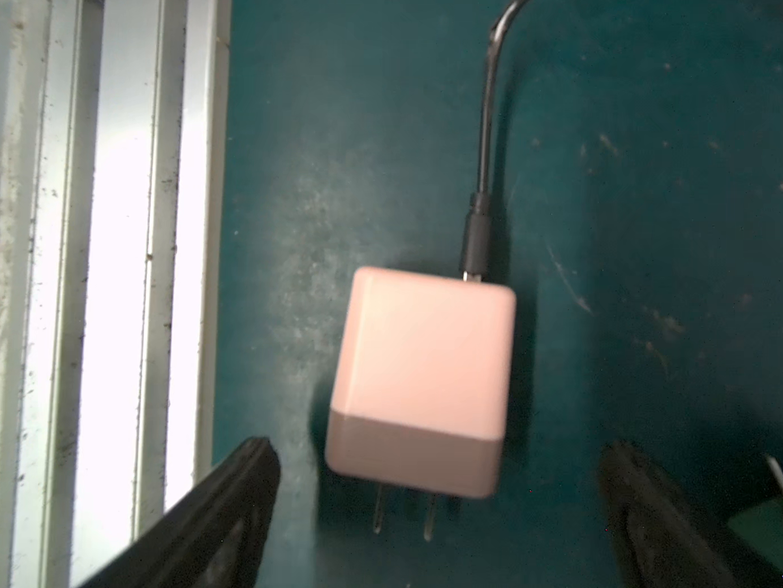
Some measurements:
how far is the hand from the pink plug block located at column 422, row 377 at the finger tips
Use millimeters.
That's about 24 mm.
